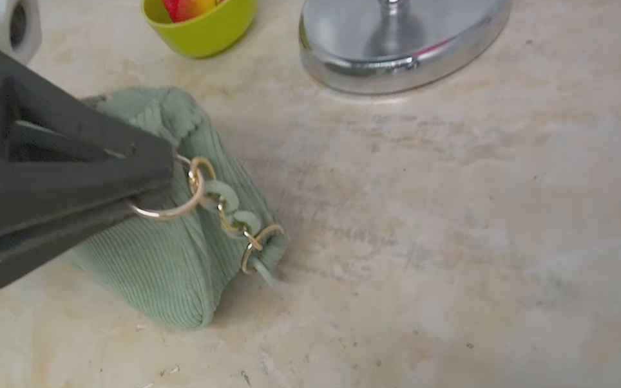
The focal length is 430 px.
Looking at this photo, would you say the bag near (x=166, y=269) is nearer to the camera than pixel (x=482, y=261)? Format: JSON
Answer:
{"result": true}
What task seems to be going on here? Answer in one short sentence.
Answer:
The gripper seems to be picking up or placing the green bag by its metal ring.
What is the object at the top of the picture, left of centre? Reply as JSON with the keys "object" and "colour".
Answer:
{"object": "bowl", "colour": "yellow-green"}
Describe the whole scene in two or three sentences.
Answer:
A dark gripper reaches in from the left over a pale, mottled surface, where a soft green ribbed bag with gold-coloured rings and a chain is lying. Behind it are a yellow-green bowl with something red and yellow inside and a shiny round metal base. Part of a white roll-like object shows at the top left corner.
